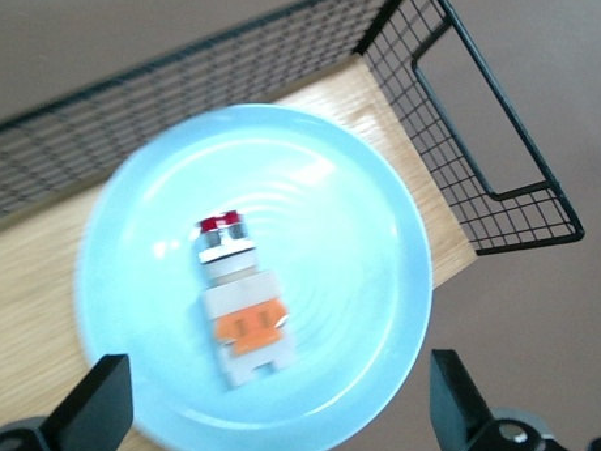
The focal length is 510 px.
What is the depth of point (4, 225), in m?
0.28
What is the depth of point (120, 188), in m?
0.27
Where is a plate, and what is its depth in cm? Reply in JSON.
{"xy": [332, 218], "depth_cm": 30.7}
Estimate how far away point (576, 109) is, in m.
0.61
